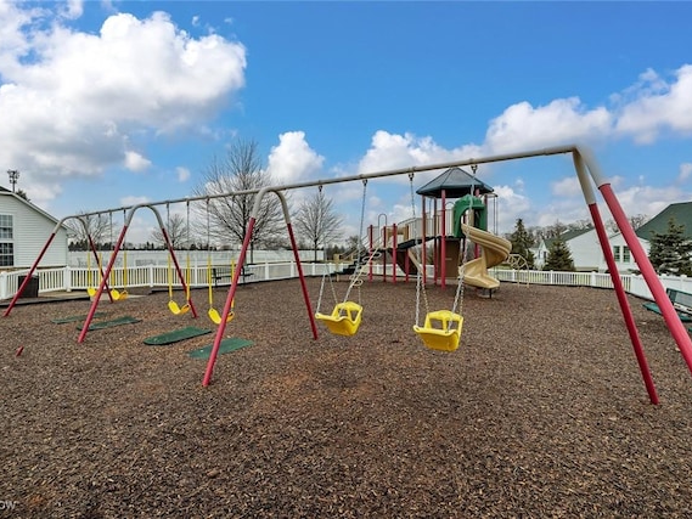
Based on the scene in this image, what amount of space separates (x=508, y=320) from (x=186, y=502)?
8.19 meters

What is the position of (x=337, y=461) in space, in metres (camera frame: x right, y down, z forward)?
(-0.07, 1.59, 3.00)

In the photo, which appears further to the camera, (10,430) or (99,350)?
(99,350)

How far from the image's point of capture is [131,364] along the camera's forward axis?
547 centimetres

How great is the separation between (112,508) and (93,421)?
1.56m

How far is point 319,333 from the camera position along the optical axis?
727cm

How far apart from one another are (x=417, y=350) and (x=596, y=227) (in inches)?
121

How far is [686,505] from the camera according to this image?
255 cm

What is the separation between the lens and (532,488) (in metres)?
2.69

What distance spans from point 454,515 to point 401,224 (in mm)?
15316

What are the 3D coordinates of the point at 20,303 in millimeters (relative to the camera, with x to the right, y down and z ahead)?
(-9021, 1212, 10348)

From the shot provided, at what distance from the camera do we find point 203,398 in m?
4.22

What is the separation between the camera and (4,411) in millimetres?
3886

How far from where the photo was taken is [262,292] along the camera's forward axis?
14.2m

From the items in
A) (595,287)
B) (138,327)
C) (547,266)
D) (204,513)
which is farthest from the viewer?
(547,266)

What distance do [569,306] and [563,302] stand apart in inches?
39.4

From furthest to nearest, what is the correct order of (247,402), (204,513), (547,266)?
1. (547,266)
2. (247,402)
3. (204,513)

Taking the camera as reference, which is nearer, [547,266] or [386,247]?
[386,247]

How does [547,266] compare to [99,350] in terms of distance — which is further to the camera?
[547,266]

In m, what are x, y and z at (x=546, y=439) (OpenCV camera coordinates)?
(1.75, 1.58, 3.37)

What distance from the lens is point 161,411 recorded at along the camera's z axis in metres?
3.88

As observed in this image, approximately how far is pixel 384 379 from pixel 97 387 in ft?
11.5

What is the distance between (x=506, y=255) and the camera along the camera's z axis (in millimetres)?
12198
